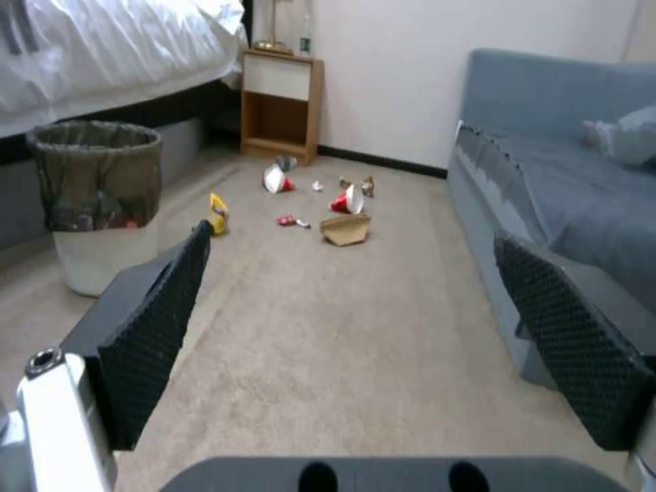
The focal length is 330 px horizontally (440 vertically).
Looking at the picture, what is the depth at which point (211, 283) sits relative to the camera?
84.5cm

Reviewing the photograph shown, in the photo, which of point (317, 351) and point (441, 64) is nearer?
point (317, 351)

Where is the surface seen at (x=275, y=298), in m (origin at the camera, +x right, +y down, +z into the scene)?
(-0.135, 0.099, 0.823)

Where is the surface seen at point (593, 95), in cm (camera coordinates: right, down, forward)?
(120.9, -51.6, 151.3)

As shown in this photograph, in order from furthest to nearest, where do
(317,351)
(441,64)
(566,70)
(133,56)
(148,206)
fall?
(441,64) → (566,70) → (133,56) → (148,206) → (317,351)

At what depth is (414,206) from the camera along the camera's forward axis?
1.524 m

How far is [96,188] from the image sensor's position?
2.167ft

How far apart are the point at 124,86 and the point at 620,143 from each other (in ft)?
5.094

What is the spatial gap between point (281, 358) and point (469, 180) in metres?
0.975

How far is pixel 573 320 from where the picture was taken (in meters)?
0.084

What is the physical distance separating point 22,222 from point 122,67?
0.420m

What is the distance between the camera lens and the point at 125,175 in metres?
0.688

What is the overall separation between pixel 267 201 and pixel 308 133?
1.864 feet

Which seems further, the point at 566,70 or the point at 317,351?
the point at 566,70

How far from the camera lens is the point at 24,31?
2.377 ft

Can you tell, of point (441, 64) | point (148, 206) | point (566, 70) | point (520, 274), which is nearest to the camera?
point (520, 274)

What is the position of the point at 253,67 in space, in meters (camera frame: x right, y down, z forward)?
(-0.392, -0.680, 1.701)

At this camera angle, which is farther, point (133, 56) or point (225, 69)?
point (225, 69)

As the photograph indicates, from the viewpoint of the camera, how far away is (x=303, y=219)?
1253 millimetres

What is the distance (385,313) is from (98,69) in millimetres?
926

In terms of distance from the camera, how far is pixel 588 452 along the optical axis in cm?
55.8

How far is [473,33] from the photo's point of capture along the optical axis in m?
1.751

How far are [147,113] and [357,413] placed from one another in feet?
3.602
